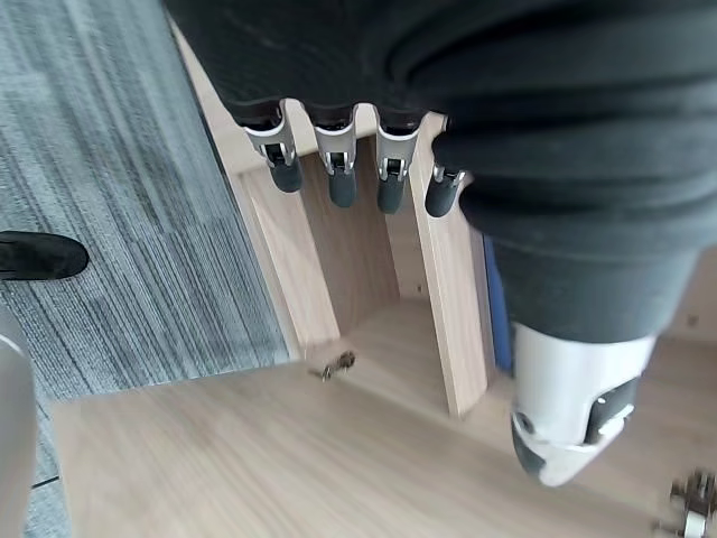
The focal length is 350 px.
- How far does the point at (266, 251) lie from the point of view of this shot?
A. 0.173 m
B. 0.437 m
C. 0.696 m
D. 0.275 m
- C
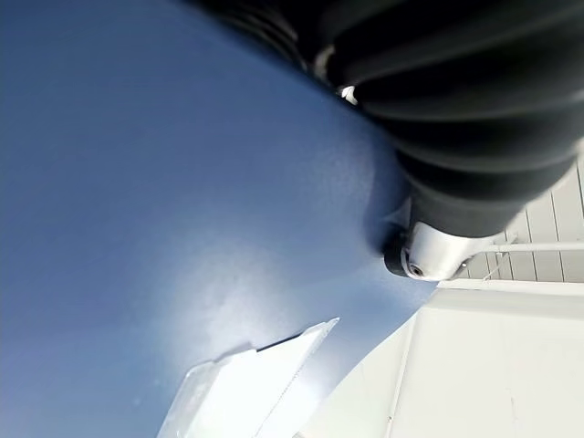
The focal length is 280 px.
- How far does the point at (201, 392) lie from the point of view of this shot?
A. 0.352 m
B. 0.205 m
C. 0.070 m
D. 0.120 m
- D
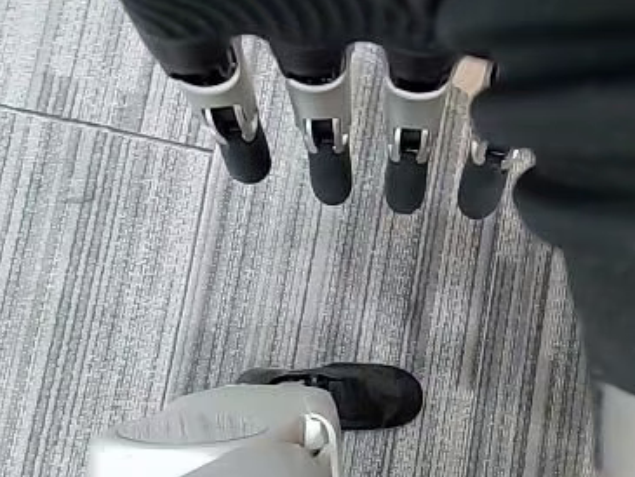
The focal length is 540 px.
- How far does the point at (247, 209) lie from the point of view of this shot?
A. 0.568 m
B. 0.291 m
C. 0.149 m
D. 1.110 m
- A
